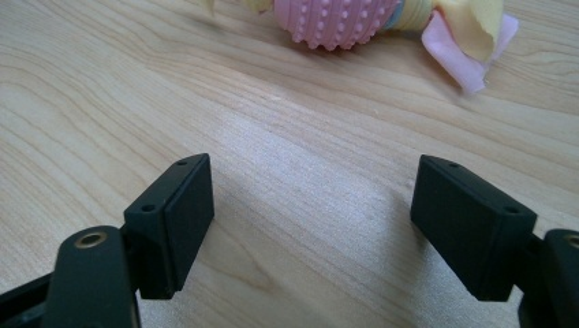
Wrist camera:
The depth gap between pixel (202, 198) and the farther pixel (66, 163) is 2.7 centimeters.
The 3D distance between pixel (256, 36) and pixel (348, 187) comes to 9.0 centimeters.
By my estimate, pixel (561, 212) is 10.5 centimeters from the camera.
A straight line from pixel (410, 223) to pixel (66, 163) would be 12.9 centimeters long.
In the depth comparison of pixel (348, 187) and pixel (256, 36), the closer one is pixel (348, 187).
